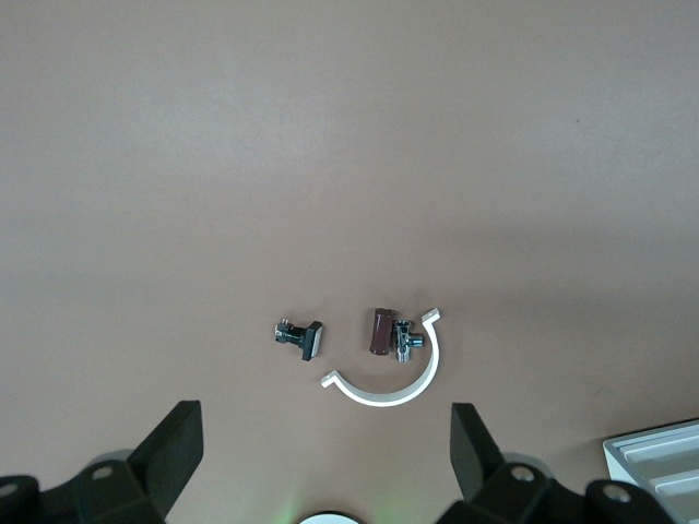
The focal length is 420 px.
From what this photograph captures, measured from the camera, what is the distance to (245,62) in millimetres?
549

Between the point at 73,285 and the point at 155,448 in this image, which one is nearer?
the point at 155,448

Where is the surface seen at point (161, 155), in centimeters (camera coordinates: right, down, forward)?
(-26.5, -15.4, 58.2)

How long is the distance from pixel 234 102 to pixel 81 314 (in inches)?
15.68

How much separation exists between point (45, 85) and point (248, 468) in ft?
2.09

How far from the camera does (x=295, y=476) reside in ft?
2.23

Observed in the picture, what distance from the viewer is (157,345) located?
64.5 centimetres

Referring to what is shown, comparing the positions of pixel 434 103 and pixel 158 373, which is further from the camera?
pixel 158 373

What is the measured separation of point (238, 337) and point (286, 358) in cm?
7.8

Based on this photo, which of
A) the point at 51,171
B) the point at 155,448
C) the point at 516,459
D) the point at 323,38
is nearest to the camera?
the point at 155,448

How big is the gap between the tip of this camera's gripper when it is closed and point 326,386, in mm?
477

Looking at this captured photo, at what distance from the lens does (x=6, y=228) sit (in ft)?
2.03

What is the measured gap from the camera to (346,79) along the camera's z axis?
1.790ft

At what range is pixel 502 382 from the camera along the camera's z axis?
623mm

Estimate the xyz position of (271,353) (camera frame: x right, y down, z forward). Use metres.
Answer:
(-0.123, 0.130, 0.636)

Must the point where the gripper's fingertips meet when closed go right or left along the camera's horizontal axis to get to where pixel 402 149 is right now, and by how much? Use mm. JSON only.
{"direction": "right", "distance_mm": 76}

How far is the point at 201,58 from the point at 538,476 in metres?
0.60

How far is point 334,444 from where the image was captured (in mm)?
663

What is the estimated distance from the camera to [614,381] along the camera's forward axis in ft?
2.01

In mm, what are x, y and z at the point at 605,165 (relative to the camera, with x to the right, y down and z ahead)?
(330, -133, 549)

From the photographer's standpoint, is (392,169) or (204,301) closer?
(392,169)

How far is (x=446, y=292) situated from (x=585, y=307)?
0.20 meters

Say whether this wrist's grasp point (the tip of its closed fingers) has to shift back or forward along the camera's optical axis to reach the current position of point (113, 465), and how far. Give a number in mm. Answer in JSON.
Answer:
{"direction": "back", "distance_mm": 57}

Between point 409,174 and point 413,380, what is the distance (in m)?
0.30

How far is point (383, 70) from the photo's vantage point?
54.0 centimetres

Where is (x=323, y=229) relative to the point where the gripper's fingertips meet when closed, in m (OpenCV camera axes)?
(-0.030, -0.114, 0.427)

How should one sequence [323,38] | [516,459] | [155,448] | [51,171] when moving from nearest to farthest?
1. [155,448]
2. [323,38]
3. [51,171]
4. [516,459]
